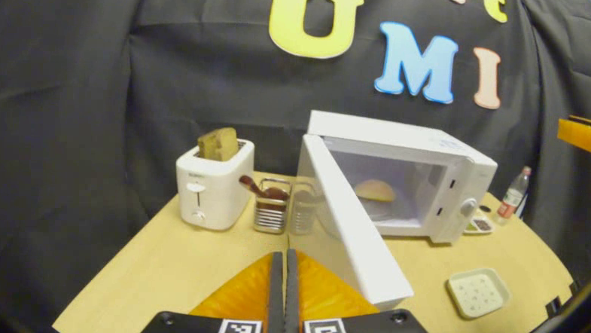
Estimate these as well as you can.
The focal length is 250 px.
Q1. Which one is less deep in the scene, the spot at pixel (86, 173) or the spot at pixel (132, 267)?
A: the spot at pixel (86, 173) B: the spot at pixel (132, 267)
A1. B

Q2. Which one is less deep in the scene, the spot at pixel (326, 131) or the spot at pixel (403, 7)?
A: the spot at pixel (326, 131) B: the spot at pixel (403, 7)
A2. A

Q3. Kindly provide the distance between the spot at pixel (132, 267) and the spot at pixel (326, 131).
A: 500 mm B: 883 mm C: 283 mm D: 1559 mm
A3. A

Q4. From the spot at pixel (409, 41), how far is the spot at pixel (452, 65)?
A: 134 mm B: 239 mm
A4. B

